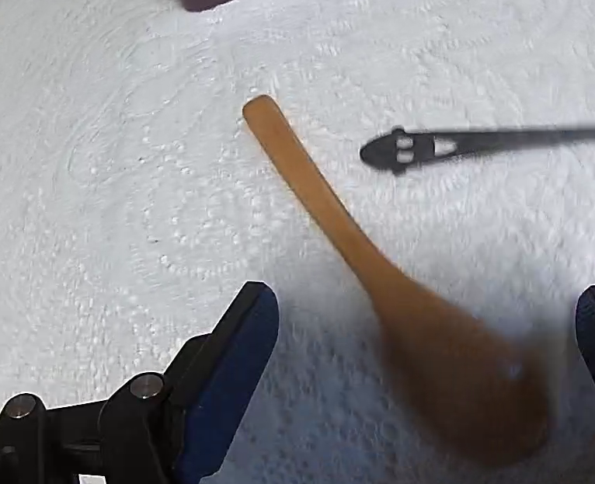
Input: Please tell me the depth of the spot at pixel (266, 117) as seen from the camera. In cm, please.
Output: About 16.8 centimetres from the camera.
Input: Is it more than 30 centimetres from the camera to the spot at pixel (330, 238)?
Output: No.
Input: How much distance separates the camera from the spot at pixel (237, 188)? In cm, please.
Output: The spot at pixel (237, 188) sits about 16.6 centimetres away.
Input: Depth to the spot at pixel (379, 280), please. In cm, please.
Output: Depth: 13.7 centimetres.
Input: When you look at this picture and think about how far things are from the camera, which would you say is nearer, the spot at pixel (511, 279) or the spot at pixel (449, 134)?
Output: That's the spot at pixel (511, 279).
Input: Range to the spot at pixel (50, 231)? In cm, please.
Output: About 19.0 centimetres from the camera.
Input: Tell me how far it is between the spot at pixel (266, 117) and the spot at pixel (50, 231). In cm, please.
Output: Close to 11.0 centimetres.
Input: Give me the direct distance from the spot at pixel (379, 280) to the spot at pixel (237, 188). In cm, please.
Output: I get 6.1 centimetres.
